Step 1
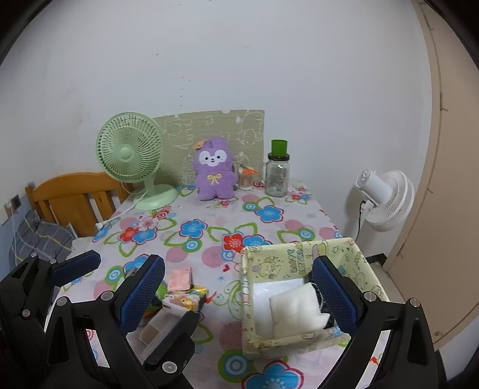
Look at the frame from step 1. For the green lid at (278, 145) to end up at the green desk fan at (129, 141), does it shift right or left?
Left.
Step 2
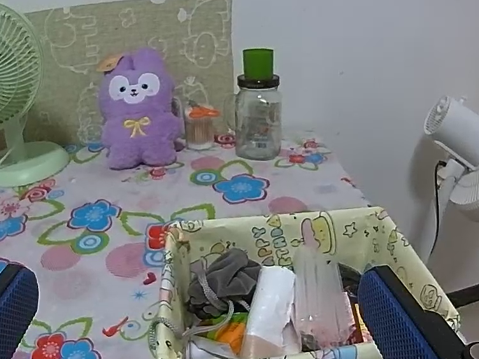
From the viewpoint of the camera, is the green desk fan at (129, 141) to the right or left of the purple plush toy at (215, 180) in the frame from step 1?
Left.
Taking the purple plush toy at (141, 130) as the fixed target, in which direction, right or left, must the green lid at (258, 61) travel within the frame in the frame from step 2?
Left.
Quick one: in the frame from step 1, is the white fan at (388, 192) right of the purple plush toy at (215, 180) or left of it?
Right.
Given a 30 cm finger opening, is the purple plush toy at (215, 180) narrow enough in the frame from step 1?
Yes.
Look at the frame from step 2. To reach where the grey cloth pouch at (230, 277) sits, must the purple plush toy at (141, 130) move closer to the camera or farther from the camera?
Closer.
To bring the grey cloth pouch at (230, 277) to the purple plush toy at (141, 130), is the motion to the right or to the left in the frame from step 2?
Left.
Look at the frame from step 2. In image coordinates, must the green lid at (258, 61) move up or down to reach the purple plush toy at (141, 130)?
Down.
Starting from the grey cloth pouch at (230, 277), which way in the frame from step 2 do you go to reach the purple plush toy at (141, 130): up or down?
Up.
